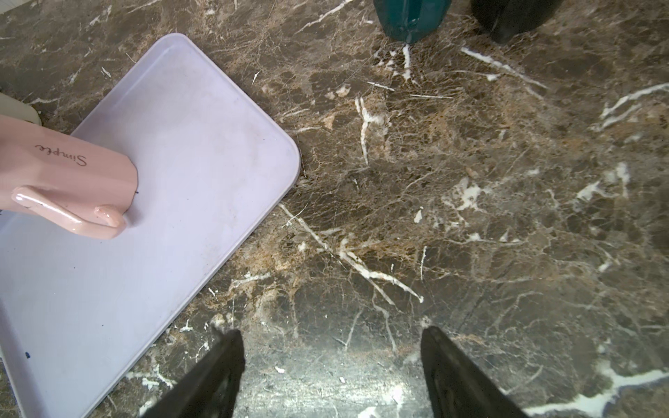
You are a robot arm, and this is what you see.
**Question:** On which side of the handle near [80, 224], left or right as the camera sees it, should a brace go so it doesn't tip when the gripper pushes it sideways?
**Answer:** left

**Question:** With the least rotation, the arm should get the pink mug near [66, 180] off the edge of the image. Should the camera yaw left or right?
**Answer:** right

